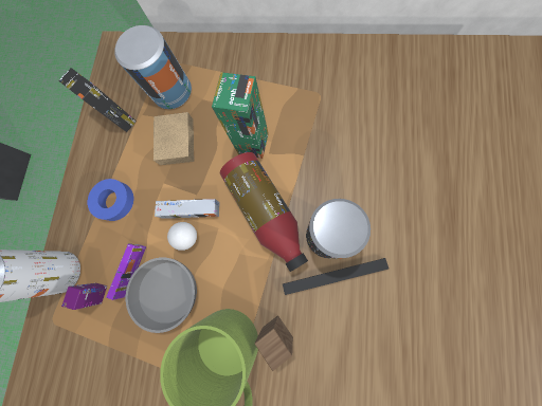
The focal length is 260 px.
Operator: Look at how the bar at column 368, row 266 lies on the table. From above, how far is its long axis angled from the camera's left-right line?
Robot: 14 deg
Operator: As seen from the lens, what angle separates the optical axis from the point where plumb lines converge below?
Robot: 13 deg
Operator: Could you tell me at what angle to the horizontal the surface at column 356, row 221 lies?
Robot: 0 deg
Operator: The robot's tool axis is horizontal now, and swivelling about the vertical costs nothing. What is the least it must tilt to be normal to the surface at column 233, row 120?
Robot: 0 deg
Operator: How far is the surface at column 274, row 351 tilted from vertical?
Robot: 90 deg
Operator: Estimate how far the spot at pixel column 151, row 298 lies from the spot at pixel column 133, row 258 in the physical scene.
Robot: 7 cm
